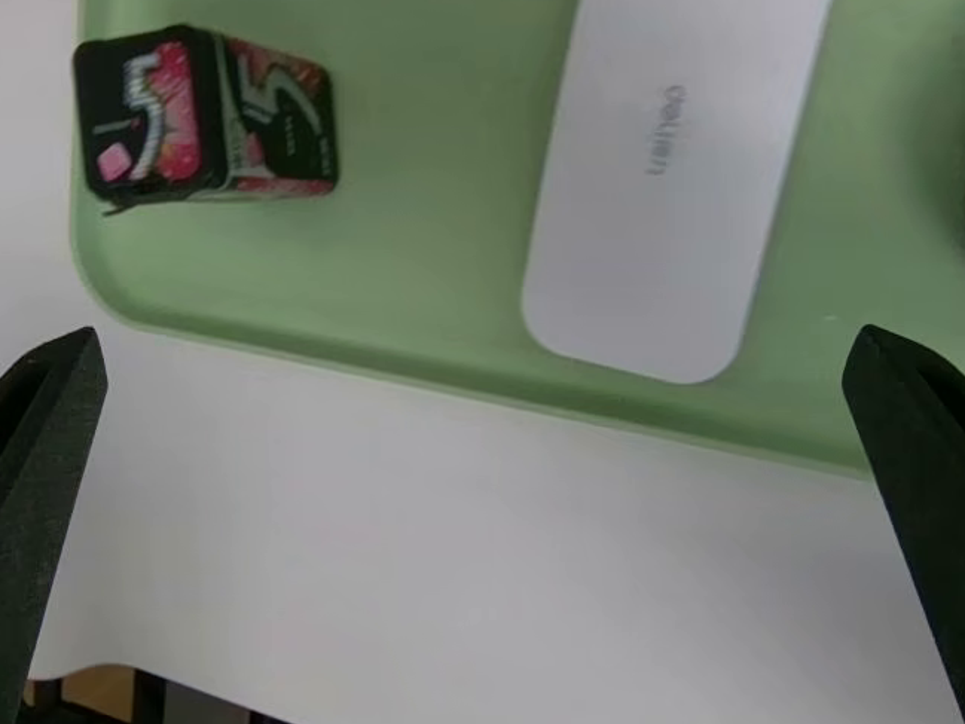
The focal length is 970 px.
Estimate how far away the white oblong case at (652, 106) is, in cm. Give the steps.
Real size ≈ 6.1 cm
Edge pixels: (559, 84), (793, 139)
Size in pixels = √((793 - 559)² + (139 - 84)²) = 240 px
Distance from the camera = focal length · real size / size in pixels = 970 · 6.1 / 240 = 24.7 cm
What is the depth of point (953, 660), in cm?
9.3
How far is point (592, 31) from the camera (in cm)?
25.0
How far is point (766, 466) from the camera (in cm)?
28.2
